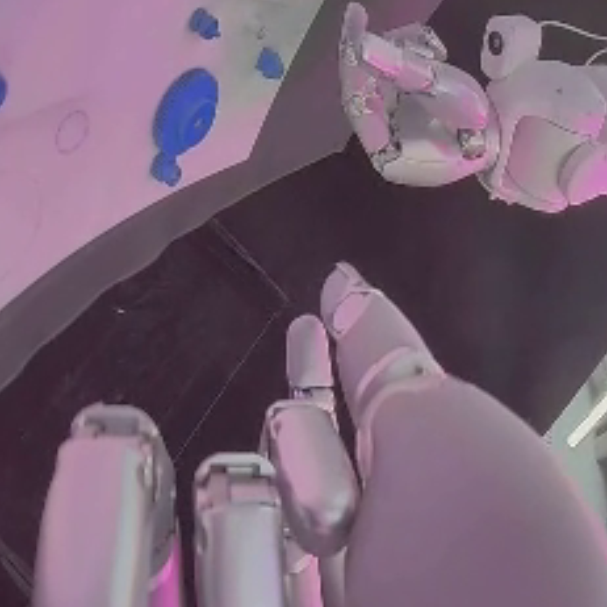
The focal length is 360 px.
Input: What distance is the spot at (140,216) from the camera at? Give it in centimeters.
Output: Looks like 33 centimeters.
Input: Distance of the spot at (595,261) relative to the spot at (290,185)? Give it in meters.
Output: ~1.01 meters
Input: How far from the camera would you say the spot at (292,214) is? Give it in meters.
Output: Close to 1.08 meters.
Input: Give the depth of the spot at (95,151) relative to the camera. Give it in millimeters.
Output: It's roughly 230 millimeters from the lens.
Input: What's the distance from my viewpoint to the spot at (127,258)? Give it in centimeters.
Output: The spot at (127,258) sits about 36 centimeters away.
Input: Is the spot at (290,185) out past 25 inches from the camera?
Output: Yes.
